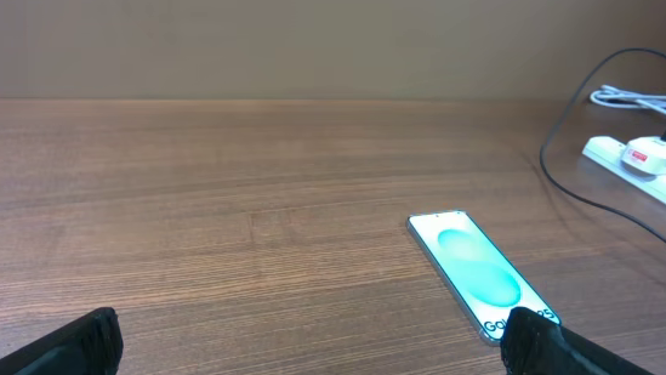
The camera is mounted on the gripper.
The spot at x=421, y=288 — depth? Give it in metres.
0.333
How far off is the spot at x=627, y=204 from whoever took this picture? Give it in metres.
0.494
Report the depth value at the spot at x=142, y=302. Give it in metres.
0.282
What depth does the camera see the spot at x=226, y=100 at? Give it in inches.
23.3
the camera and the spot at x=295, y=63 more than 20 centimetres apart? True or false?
True
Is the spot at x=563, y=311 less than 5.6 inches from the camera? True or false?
False
